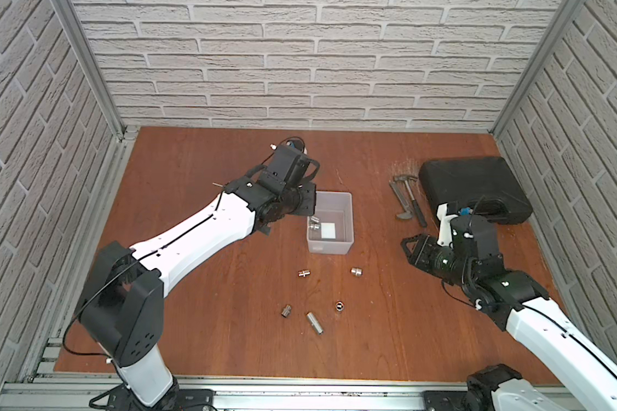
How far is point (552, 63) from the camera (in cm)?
101.9
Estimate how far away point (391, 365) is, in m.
0.814
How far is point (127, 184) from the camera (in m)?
1.106
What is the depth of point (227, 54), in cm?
106.4
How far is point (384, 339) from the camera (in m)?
0.847
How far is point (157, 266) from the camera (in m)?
0.472
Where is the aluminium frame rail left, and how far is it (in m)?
(125, 141), 1.232 m
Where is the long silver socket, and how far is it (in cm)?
(312, 319), 86.0 cm
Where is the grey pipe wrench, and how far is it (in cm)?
(405, 214), 103.9 cm
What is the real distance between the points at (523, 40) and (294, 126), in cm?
66.6
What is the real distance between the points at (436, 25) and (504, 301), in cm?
70.7
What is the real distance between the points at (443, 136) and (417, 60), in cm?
27.9
